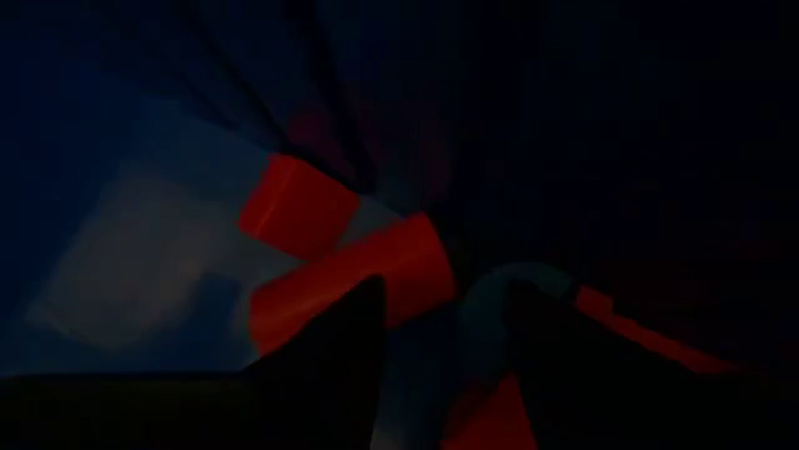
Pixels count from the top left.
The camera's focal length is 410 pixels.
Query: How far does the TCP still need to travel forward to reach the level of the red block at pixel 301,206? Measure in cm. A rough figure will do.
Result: Around 4 cm forward.
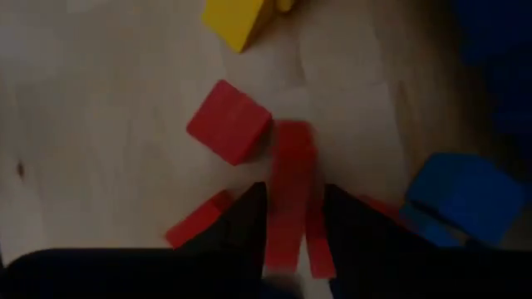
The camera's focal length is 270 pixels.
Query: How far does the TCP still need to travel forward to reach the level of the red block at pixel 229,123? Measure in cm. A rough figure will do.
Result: Around 3 cm forward.
